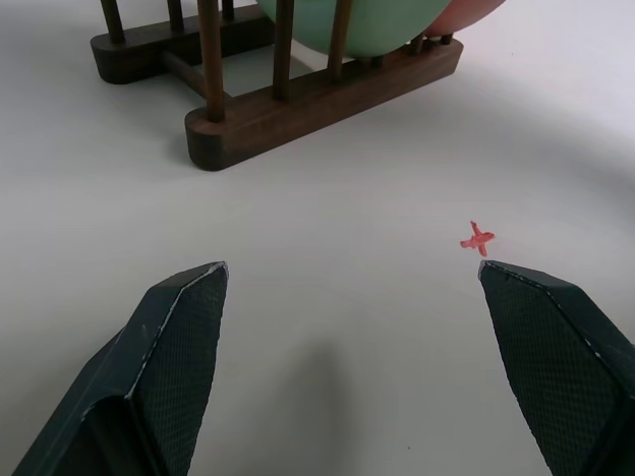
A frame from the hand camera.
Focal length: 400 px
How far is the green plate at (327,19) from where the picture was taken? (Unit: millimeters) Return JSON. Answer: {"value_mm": 204}
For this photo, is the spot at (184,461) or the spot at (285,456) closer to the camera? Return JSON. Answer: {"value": "spot at (184,461)"}
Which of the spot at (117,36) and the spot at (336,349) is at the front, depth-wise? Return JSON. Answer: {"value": "spot at (336,349)"}
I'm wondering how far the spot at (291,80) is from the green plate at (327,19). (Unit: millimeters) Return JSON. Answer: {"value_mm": 35}
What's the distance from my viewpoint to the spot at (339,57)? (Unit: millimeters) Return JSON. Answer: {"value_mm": 208}
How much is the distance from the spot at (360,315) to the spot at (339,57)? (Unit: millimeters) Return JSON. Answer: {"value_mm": 139}
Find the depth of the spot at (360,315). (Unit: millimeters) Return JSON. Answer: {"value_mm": 139}
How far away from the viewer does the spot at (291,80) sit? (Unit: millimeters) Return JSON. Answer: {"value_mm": 213}
